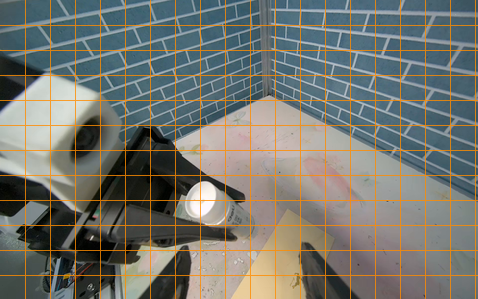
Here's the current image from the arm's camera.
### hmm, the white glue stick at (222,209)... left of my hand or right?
Left.

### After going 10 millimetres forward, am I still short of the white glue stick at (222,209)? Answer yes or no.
Yes.

